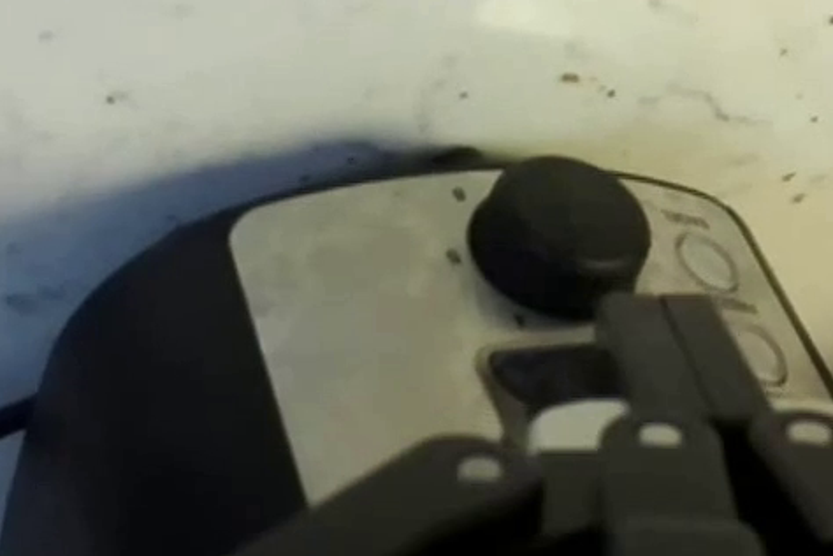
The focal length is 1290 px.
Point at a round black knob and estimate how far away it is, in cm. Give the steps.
Location: (557, 227)
Edges: (483, 199), (636, 275)
Apparent size = √((636 - 483)² + (275 - 199)²) = 171 px
Physical size ≈ 2.8 cm
Distance = focal length · physical size / apparent size = 1290 · 2.8 / 171 = 21.1 cm
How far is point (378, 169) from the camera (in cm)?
24.1
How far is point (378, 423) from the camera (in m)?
0.185
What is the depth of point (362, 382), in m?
0.190
